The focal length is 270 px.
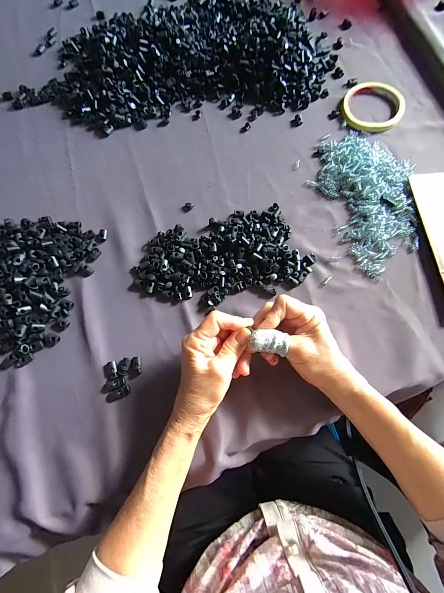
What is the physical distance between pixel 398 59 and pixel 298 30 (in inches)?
7.49

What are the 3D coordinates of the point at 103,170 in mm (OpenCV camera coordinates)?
(-174, -183, 391)

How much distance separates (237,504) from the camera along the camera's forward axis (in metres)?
0.356

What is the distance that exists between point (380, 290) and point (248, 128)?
1.012 feet

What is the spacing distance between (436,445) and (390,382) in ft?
0.231

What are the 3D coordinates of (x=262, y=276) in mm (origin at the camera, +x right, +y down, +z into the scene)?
(52, -25, 341)

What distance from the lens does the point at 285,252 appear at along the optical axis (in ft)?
1.149

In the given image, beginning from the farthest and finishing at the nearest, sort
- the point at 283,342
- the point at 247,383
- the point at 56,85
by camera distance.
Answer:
1. the point at 56,85
2. the point at 247,383
3. the point at 283,342

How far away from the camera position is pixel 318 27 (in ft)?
1.547

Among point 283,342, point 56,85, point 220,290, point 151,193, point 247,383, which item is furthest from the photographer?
point 56,85

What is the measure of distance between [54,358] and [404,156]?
57.1 cm

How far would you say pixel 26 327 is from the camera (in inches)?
12.69

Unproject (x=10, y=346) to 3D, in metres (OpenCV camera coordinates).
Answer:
(-0.254, 0.060, 0.322)

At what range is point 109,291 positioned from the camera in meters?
0.345

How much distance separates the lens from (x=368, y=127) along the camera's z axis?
0.415 meters

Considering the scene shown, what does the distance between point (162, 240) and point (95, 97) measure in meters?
0.257

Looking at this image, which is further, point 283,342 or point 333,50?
point 333,50

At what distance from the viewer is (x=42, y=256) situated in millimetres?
349

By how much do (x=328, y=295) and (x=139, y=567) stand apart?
1.125 ft

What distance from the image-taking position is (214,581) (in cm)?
28.8

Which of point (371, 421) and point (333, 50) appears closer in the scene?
point (371, 421)

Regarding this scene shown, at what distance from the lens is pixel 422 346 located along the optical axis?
0.335m

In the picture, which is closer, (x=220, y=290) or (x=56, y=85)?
(x=220, y=290)
